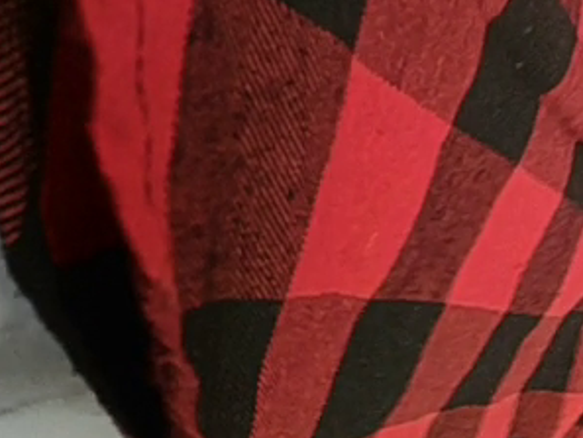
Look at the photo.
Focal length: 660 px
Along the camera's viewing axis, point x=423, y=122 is 12 cm out.
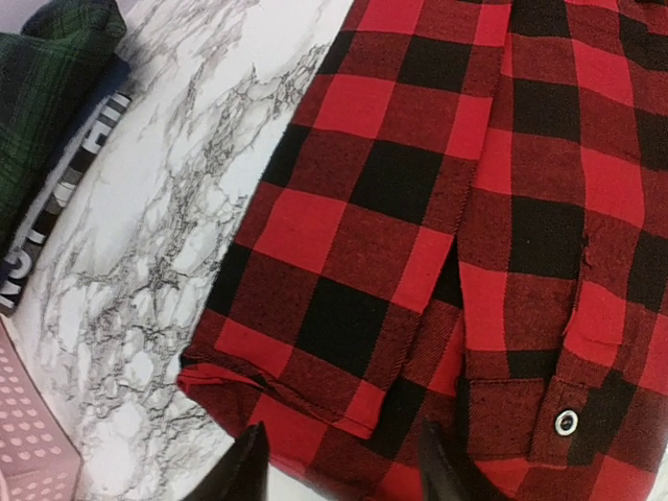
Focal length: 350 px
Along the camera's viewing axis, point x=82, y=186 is 26 cm out.
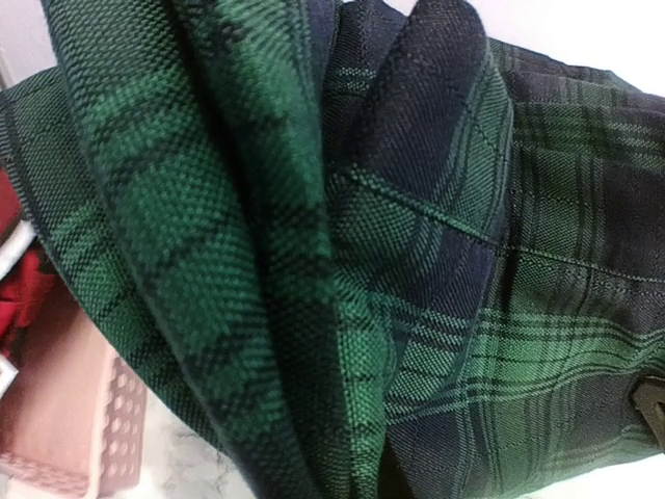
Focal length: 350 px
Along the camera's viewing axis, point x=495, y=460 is 13 cm out.
